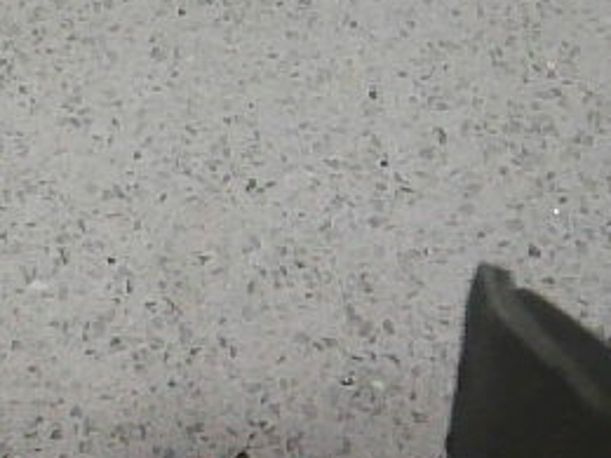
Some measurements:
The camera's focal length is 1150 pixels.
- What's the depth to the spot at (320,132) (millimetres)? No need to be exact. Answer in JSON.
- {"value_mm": 290}
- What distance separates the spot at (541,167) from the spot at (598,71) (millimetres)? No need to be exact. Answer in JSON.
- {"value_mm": 33}
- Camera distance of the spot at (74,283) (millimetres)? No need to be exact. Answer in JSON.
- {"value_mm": 268}
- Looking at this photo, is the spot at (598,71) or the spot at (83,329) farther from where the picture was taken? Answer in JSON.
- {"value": "spot at (598,71)"}
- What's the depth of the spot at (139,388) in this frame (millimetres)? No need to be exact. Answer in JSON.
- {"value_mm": 260}
